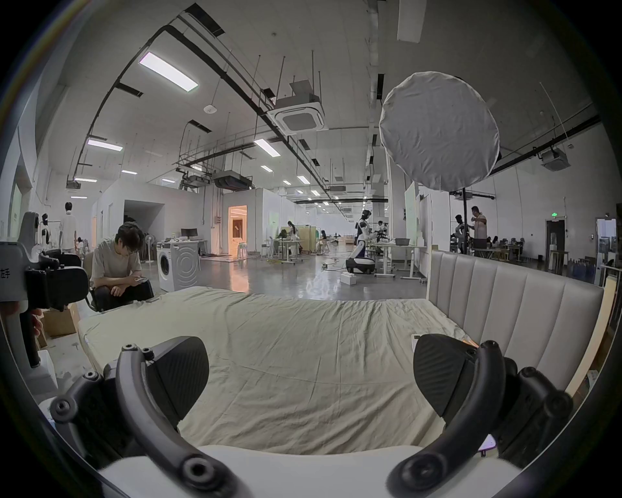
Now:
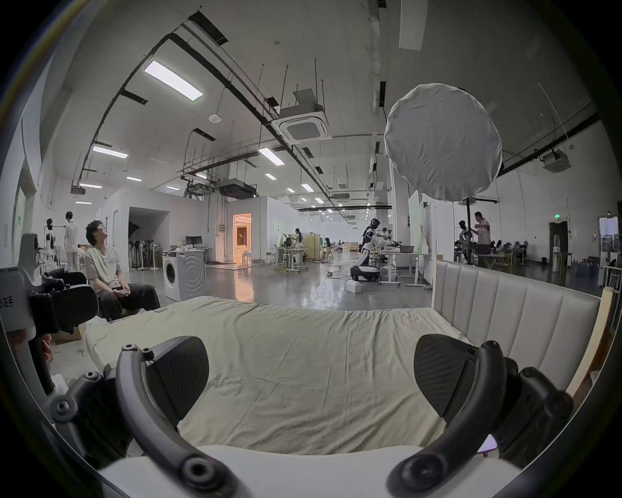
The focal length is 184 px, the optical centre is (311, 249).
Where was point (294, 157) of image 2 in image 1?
[290, 148]
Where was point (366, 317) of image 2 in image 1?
[359, 307]
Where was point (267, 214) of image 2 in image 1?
[262, 206]
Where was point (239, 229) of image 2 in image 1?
[235, 221]
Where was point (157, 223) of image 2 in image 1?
[153, 215]
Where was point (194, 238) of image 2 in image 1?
[190, 230]
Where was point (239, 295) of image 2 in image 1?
[234, 287]
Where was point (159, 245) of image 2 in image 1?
[154, 238]
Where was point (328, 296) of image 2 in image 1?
[324, 288]
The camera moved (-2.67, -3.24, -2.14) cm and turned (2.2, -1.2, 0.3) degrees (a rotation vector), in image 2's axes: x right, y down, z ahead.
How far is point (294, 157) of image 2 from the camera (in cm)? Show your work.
In image 1: (290, 148)
Lens distortion: too large to triangulate
Depth ≈ 514.5 cm
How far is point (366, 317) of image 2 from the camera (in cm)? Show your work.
In image 1: (359, 307)
Lens distortion: small
With the camera's turn undone = (359, 307) rotated by (-2.2, 1.2, -0.3) degrees = (364, 315)
Shift in x = 364 - 366 = -2 px, too small to triangulate
Depth ≈ 108.3 cm
